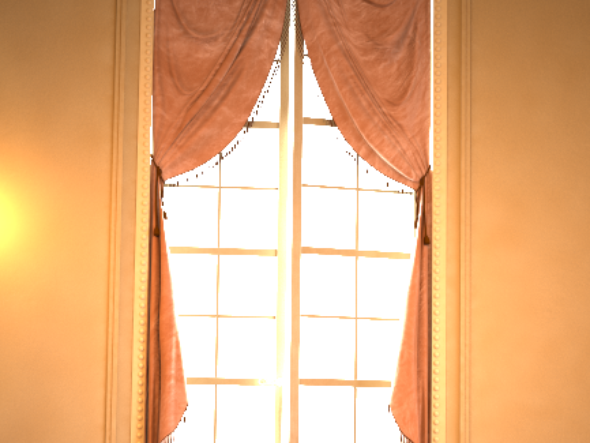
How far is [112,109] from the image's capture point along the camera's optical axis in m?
5.57

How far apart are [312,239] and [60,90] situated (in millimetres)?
1329

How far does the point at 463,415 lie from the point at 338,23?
6.36 ft

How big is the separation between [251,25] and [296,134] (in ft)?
1.78

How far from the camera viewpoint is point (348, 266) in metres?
5.77

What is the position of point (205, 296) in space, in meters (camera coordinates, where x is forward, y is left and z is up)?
(5.75, 0.43, -0.36)

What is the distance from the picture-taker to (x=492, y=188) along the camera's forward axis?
5623 mm

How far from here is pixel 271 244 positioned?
19.1ft

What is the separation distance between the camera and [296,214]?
5730 mm

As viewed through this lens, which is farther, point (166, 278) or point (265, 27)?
point (265, 27)

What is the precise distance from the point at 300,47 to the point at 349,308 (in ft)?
4.11

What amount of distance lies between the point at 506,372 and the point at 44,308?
6.85 feet

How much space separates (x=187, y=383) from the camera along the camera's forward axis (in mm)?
5656

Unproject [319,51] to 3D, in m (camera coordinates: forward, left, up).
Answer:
(5.80, -0.12, 0.79)

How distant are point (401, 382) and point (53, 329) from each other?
1566 mm

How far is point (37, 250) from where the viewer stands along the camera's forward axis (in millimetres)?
5330

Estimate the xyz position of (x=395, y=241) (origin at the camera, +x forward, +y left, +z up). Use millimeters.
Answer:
(5854, -487, -101)

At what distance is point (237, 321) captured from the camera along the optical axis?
5744mm

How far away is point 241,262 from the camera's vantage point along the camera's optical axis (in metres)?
5.80
